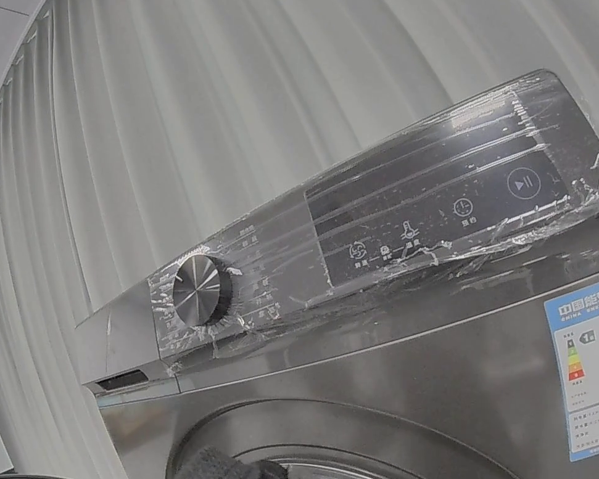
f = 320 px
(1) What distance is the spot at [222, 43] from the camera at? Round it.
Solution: It's 84 cm away.
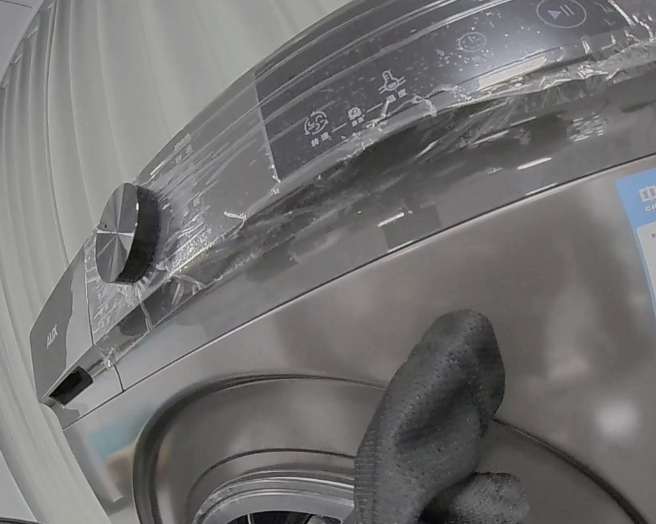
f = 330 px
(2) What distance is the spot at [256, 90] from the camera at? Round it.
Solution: It's 17 cm away.
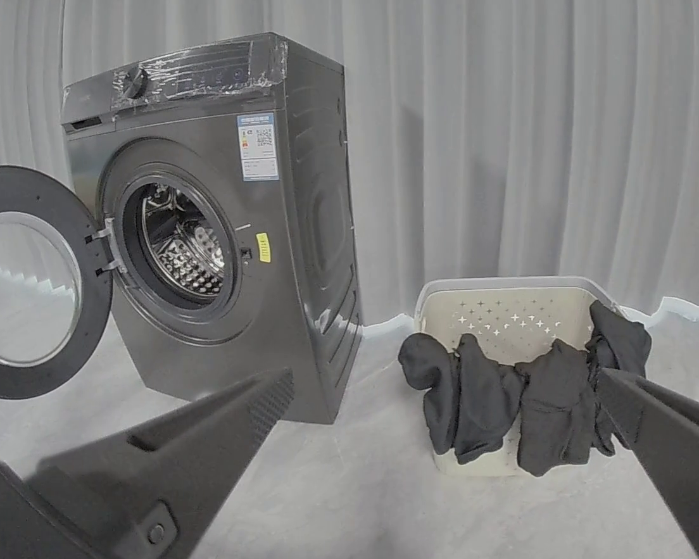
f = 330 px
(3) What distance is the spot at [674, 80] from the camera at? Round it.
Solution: It's 51 cm away.
